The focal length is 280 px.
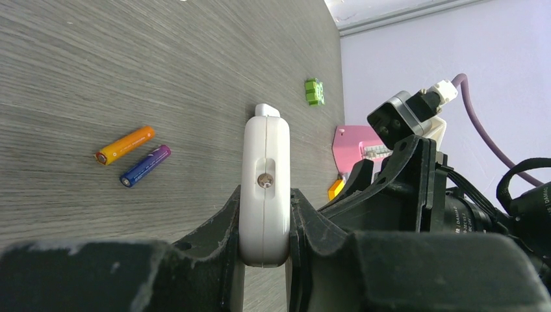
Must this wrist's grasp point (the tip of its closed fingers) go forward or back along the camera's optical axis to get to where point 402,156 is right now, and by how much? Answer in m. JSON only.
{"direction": "forward", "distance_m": 0.041}

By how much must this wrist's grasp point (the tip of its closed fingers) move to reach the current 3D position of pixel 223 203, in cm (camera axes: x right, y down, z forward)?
(-5.1, 3.0, 14.3)

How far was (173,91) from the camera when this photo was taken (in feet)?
0.796

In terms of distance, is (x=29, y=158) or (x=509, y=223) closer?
(x=29, y=158)

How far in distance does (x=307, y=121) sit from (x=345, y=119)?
40.5 cm

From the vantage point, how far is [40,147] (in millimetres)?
151

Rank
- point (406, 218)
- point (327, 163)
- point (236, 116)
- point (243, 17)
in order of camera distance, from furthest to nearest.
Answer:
point (327, 163) → point (243, 17) → point (236, 116) → point (406, 218)

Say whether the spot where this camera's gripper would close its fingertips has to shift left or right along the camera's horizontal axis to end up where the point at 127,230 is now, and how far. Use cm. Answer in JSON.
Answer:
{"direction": "left", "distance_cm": 10.0}

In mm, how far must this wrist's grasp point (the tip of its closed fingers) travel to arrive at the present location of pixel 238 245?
56

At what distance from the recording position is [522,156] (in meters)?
0.705

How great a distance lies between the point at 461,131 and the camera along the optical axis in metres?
0.769

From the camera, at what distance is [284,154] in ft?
0.327

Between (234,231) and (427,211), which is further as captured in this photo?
(427,211)

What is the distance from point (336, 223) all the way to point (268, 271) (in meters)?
0.223

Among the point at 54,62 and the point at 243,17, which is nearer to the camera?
the point at 54,62

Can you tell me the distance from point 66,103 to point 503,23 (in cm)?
100.1

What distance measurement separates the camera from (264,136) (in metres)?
0.099

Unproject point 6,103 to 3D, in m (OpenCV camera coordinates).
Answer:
(-0.135, -0.027, 0.140)

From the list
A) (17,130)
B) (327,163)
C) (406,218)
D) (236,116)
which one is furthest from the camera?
(327,163)

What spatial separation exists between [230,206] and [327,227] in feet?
0.134

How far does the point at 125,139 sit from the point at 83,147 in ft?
0.083

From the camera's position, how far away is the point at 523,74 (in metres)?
0.720

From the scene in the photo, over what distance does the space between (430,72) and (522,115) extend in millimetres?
251

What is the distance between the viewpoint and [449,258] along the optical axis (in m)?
0.033

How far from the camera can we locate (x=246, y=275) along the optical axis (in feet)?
1.048

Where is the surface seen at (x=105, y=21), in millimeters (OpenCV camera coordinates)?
(-117, -93, 190)

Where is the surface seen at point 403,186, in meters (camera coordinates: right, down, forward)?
(0.085, 0.020, 0.186)
